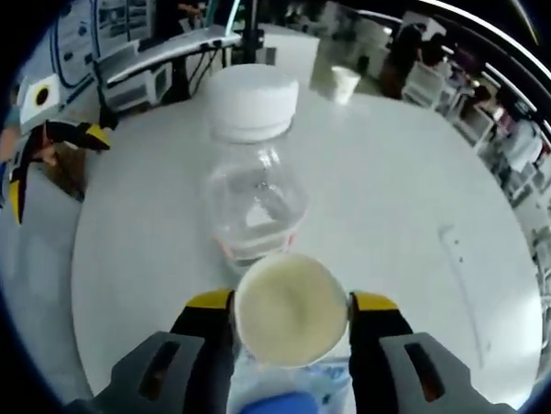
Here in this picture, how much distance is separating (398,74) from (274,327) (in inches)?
129.47

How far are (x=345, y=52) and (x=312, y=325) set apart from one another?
445.9cm

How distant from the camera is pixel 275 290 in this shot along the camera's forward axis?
10.2cm

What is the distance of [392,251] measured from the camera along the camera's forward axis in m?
0.211

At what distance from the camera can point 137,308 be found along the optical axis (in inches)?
6.00

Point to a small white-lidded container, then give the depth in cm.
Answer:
(290,312), 9.7 cm

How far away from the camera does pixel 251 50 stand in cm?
39.1

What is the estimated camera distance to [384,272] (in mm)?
196

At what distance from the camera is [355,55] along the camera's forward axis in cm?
278.5

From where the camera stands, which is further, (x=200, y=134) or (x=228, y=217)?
(x=200, y=134)

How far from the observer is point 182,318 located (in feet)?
0.240

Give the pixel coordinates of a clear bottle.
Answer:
(256, 181)

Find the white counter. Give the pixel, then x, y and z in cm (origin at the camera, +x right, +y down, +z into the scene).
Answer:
[400,213], at (18.3, 1.0, 24.5)

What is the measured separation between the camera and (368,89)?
7.473 feet

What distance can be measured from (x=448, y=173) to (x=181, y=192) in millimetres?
545

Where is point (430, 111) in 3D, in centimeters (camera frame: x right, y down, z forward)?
(65.1, -41.3, 55.6)

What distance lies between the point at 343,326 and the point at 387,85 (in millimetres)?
3370

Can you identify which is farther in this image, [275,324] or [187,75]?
[187,75]

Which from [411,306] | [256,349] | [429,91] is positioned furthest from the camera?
[429,91]

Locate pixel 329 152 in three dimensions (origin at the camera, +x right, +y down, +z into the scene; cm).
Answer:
(8.7, -8.9, 30.1)
